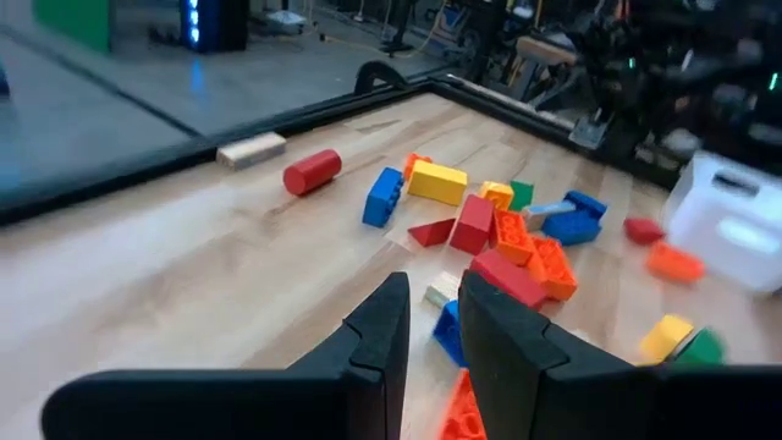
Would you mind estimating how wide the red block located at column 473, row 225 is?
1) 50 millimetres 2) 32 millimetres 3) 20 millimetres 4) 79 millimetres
2) 32 millimetres

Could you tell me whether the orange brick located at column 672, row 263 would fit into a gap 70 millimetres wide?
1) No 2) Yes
2) Yes

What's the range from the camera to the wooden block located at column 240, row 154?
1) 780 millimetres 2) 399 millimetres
2) 399 millimetres

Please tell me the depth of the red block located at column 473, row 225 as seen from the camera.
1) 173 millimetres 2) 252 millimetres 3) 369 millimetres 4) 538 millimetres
3) 369 millimetres

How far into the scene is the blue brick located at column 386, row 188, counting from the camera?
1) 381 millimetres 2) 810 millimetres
1) 381 millimetres

